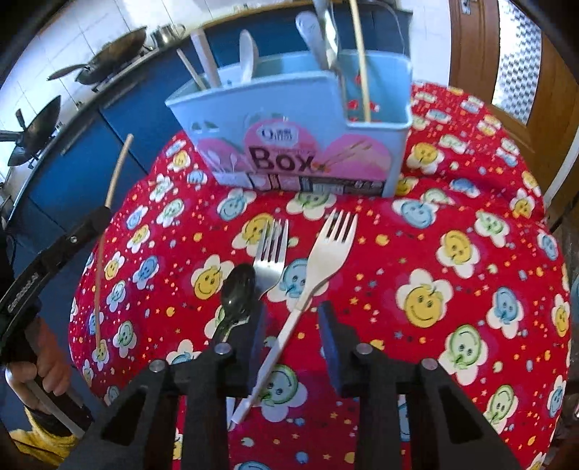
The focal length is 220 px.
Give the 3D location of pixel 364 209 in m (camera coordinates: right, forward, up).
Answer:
(0.059, 0.168, 0.033)

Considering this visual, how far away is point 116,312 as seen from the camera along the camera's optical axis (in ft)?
0.59

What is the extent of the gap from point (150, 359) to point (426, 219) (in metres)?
0.26

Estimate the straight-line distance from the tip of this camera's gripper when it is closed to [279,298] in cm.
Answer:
2.2

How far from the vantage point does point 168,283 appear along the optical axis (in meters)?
0.18

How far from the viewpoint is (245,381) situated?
67 mm

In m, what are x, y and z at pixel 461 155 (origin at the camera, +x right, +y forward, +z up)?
(0.184, 0.170, 0.103)

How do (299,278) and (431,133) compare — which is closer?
(299,278)

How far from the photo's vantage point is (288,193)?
0.20 metres

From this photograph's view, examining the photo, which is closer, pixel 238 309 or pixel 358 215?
pixel 238 309

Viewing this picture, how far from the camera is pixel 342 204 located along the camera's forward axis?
0.18m

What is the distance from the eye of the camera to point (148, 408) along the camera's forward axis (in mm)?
44

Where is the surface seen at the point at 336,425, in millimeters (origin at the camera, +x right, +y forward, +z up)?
(27, 100, -103)

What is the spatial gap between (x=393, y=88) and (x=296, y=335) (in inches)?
7.72

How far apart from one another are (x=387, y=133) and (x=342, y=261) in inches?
3.65

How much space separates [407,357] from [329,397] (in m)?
0.05

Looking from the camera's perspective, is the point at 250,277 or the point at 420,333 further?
the point at 250,277

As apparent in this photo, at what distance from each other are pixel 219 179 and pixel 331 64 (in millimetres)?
158

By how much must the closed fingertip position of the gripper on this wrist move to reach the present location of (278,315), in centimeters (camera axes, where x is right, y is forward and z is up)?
(-0.9, 1.4, -0.7)

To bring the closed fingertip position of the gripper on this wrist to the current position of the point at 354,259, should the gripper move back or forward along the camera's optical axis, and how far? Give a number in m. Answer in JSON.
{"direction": "forward", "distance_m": 0.020}

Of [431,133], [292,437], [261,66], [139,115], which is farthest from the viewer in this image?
[139,115]

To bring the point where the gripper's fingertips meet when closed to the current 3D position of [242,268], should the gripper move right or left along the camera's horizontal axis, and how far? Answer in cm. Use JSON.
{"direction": "left", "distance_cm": 3.5}

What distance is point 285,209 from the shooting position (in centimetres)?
18.6

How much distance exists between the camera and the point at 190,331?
152 mm

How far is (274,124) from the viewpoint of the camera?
13.4cm

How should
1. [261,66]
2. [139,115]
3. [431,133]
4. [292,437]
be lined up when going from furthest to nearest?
1. [139,115]
2. [431,133]
3. [261,66]
4. [292,437]

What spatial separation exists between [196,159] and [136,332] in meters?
0.24
